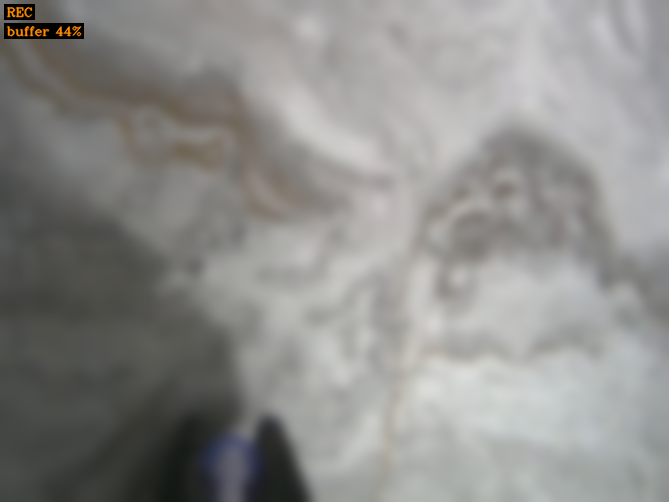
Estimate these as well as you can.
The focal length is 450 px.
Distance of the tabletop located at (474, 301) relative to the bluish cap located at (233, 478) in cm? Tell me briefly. Just about 9.9 cm.
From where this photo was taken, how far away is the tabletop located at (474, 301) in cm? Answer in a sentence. It's 16.0 cm away.
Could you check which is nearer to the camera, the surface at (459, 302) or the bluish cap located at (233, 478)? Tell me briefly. Should be the bluish cap located at (233, 478).
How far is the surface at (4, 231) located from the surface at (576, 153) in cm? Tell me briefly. About 20.2 cm apart.
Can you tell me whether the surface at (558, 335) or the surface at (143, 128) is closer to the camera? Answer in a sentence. The surface at (143, 128) is closer.
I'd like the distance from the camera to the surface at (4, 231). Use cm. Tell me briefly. Maybe 7.0 cm.
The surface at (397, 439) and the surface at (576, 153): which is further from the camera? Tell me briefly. The surface at (576, 153).
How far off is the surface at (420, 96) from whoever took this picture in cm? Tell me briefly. Somewhere near 14.0 cm.
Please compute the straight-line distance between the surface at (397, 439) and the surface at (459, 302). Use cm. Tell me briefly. Roughly 4.3 cm.
